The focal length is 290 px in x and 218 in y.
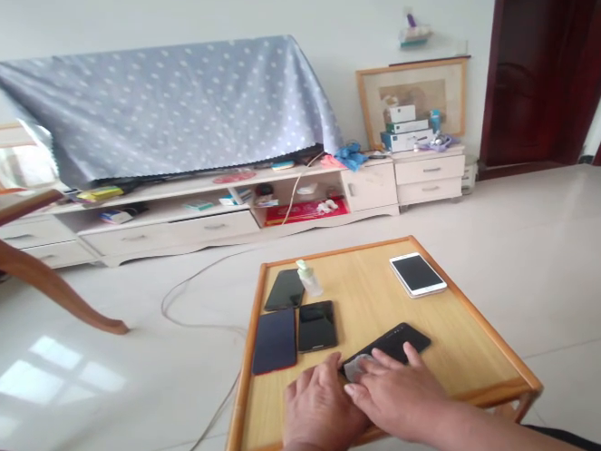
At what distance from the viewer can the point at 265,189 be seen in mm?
2220

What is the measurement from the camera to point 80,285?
8.102ft

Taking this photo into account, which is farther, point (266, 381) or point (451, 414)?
point (266, 381)

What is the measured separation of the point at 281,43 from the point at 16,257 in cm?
158.0

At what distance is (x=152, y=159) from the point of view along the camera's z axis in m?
1.97

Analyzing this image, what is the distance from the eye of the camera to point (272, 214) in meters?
2.22

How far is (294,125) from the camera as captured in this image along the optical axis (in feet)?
5.63

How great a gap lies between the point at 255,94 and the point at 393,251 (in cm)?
143.1

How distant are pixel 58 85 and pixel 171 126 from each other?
1.528 feet

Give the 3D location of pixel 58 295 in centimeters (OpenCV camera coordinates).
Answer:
(-86.4, 35.8, 135.4)

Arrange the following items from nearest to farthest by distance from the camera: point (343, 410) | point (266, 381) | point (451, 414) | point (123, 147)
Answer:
point (451, 414) → point (343, 410) → point (266, 381) → point (123, 147)

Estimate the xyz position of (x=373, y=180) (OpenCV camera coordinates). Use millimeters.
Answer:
(458, -367, 1748)

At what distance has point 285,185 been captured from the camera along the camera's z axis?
1.99 metres

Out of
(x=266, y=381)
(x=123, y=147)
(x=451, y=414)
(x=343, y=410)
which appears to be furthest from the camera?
(x=123, y=147)

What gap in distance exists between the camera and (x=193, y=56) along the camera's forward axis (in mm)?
1570

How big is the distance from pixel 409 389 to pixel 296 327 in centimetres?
29.0

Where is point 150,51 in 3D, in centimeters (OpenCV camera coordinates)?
(-62.4, -102.9, 159.2)

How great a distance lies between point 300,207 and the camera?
7.213ft

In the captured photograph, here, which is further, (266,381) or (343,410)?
(266,381)

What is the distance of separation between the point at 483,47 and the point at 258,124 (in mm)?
1487

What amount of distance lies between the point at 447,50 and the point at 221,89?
4.353 feet

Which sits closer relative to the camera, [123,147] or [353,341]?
[353,341]

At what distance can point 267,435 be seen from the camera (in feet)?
1.31
